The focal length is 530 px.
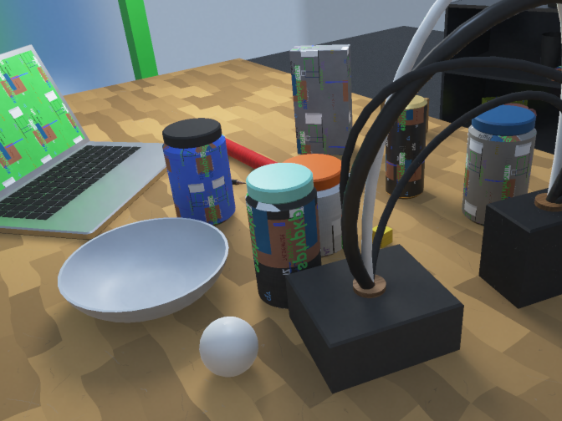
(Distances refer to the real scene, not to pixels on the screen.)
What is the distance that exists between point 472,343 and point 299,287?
0.537ft

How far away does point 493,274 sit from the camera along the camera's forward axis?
532 millimetres

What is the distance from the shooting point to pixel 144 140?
1026 millimetres

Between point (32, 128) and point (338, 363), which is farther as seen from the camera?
point (32, 128)

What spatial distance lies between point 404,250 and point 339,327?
0.426 ft

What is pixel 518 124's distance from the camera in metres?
0.576

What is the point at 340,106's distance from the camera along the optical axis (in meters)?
0.840

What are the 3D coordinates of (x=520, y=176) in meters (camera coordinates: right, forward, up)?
(0.277, 0.604, 0.039)

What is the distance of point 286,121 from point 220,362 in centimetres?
68.6

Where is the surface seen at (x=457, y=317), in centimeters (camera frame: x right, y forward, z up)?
(15.1, 44.7, -9.1)

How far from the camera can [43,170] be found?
90.2 centimetres

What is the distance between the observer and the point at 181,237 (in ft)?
2.105

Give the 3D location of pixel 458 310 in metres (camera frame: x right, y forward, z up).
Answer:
(0.150, 0.444, -0.084)

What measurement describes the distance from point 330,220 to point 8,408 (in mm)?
353

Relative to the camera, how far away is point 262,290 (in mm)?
541

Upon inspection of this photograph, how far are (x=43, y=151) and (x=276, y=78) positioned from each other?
0.637 metres

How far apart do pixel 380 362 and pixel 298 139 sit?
512 mm

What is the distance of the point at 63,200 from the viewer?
792 millimetres

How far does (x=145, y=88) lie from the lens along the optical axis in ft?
4.491
